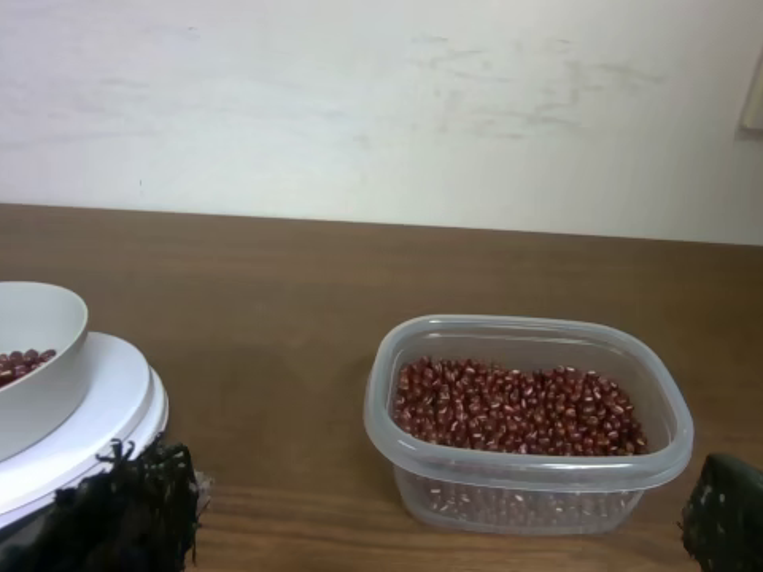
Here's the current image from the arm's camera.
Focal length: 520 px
Looking at this image, is the glossy white bowl at (7, 316) placed to the right or the left of the container at (480, 491)?
a: right
b: left
Answer: b
Regarding the picture, is the glossy white bowl at (7, 316) down or up from the container at (480, 491)?
a: up
b: down
Answer: a
Assess: is the container at (480, 491) narrow enough for a finger spread of 0.07 meters?
a: Yes
b: No
Answer: b
